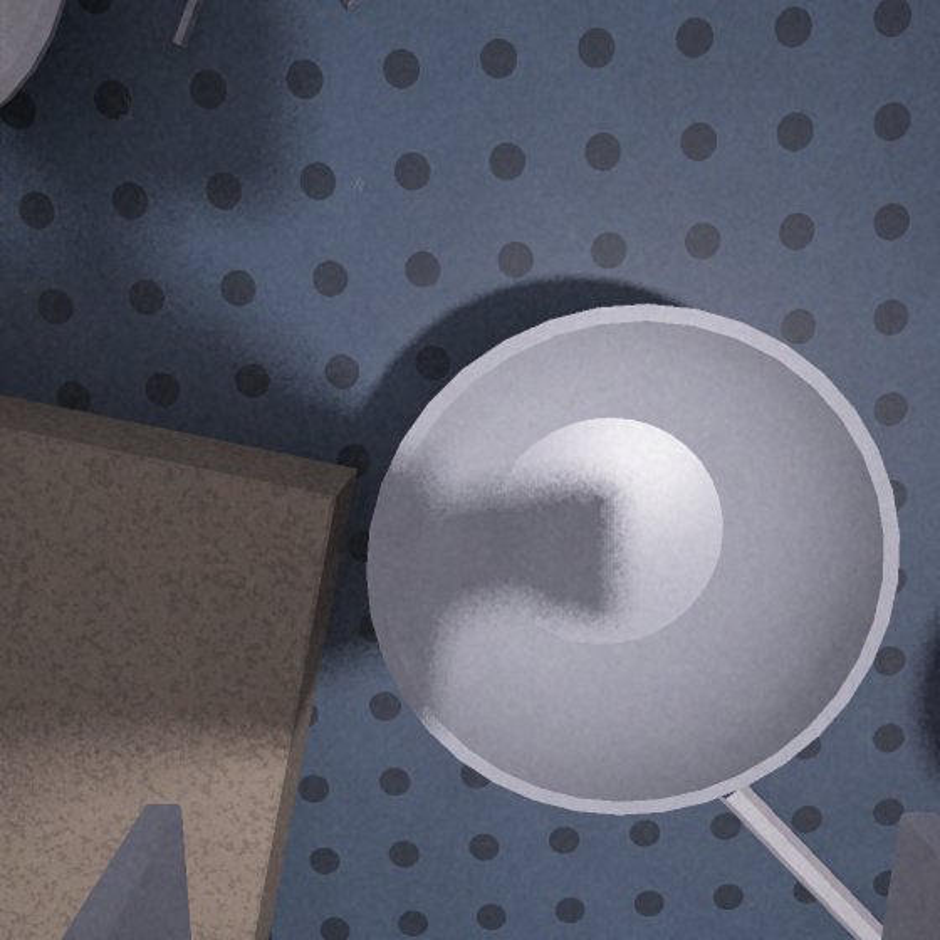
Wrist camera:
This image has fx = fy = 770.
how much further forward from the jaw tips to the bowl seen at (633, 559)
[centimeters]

Looks like 9.1 centimeters.

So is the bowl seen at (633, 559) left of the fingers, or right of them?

Right, judging by the image.

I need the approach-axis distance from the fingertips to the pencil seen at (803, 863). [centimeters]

That'd be 8.6 centimeters.

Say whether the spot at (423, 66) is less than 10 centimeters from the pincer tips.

nope

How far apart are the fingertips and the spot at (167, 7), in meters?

Distance is 0.180 meters.

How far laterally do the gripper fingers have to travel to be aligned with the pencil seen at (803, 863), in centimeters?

Roughly 7.6 centimeters to the right for the pencil seen at (803, 863).

